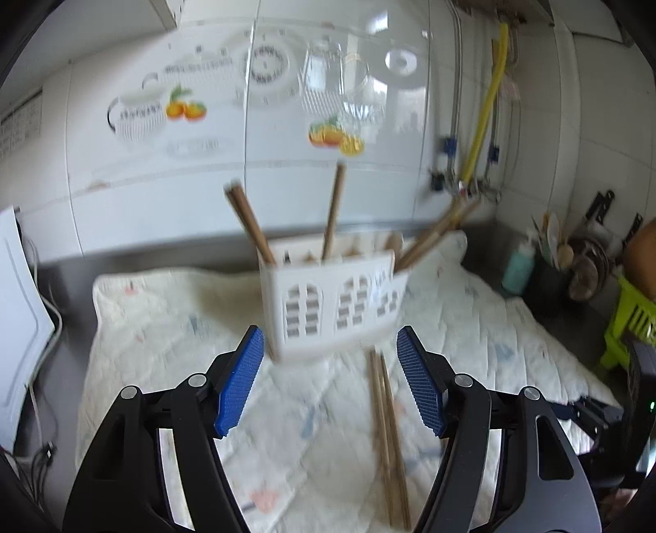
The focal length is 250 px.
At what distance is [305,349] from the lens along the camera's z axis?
11.93 inches

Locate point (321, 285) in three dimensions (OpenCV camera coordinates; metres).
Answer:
(-0.010, 0.022, 0.265)

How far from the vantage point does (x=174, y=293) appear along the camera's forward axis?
35.3 centimetres

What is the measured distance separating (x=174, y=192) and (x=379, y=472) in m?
0.45

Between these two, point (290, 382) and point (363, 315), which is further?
point (363, 315)

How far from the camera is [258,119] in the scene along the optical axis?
12.64 inches

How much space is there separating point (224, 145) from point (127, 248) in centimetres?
23.4

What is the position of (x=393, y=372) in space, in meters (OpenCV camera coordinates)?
(0.082, 0.139, 0.299)

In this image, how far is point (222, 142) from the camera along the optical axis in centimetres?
31.7

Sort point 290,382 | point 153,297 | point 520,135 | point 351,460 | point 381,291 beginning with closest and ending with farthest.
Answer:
point 351,460
point 290,382
point 381,291
point 153,297
point 520,135

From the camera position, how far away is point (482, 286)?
1.631 feet

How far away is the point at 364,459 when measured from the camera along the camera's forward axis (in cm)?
19.4

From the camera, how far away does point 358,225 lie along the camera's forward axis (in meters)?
0.47

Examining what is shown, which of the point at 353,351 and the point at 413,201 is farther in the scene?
the point at 413,201

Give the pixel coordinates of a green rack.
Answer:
(632, 324)

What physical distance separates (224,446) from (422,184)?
542mm

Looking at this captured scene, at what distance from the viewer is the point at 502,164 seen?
1.756ft

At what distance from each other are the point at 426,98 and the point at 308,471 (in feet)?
1.96
